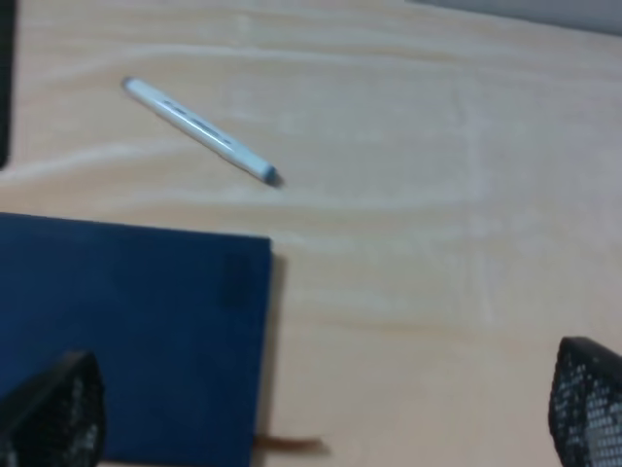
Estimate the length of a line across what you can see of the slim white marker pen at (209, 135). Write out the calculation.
True size ≈ 15.9 cm
Endpoints: (124, 80), (276, 179)
Size in the image = √((276 − 124)² + (179 − 80)²) = 181 px
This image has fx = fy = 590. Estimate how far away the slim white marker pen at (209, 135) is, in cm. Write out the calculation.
Depth = focal length × true size ÷ size in the image = 590 × 15.9 ÷ 181 = 51.8 cm
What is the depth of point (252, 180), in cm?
47.3
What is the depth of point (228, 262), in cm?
42.0
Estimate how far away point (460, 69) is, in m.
0.540
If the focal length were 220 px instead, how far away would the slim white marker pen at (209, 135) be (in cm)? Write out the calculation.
Depth = focal length × true size ÷ size in the image = 220 × 15.9 ÷ 181 = 19.3 cm
